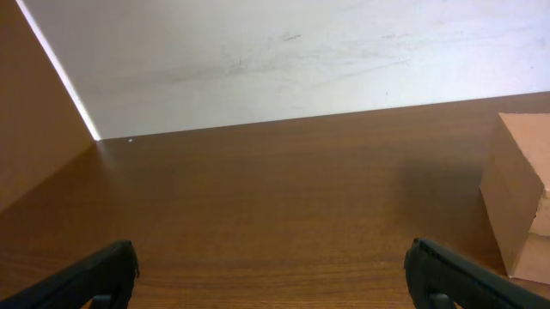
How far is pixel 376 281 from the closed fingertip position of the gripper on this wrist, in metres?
0.210

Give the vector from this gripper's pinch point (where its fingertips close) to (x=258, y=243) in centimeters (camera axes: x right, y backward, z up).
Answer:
(-2.0, -23.0, -6.9)

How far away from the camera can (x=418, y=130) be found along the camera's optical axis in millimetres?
499

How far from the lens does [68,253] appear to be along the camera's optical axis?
0.357 meters

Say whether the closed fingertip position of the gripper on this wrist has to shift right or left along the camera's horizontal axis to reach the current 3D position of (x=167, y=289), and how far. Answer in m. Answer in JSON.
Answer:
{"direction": "left", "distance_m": 0.112}

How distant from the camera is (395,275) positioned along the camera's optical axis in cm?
26.3

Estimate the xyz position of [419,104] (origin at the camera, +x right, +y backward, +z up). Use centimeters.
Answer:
(30.4, -58.7, 10.8)

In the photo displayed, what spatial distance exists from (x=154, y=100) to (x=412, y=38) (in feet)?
1.838

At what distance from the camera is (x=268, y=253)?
309 millimetres

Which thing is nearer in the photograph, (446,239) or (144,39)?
(446,239)

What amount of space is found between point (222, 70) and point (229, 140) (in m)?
0.150

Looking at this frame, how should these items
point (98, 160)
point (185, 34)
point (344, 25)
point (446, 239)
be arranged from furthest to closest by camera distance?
1. point (98, 160)
2. point (185, 34)
3. point (344, 25)
4. point (446, 239)

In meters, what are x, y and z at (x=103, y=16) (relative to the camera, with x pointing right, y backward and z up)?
(-0.352, -0.562, 0.282)

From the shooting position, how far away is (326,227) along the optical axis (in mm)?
329

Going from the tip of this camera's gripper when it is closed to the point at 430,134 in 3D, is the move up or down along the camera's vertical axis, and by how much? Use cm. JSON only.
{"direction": "up", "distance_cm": 7.0}

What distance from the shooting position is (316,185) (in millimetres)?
404

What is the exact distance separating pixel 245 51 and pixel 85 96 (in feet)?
1.322

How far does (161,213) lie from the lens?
402 mm

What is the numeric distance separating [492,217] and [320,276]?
0.644 feet

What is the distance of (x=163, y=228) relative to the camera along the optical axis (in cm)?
37.1

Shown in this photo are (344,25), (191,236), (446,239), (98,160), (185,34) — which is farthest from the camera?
(98,160)

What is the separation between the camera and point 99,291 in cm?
7.6

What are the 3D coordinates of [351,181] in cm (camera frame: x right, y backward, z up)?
(10.7, -40.0, -3.8)

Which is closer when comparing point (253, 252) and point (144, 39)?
point (253, 252)

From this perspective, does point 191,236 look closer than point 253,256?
No

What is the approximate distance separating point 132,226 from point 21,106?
39.1 centimetres

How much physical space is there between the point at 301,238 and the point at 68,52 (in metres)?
0.646
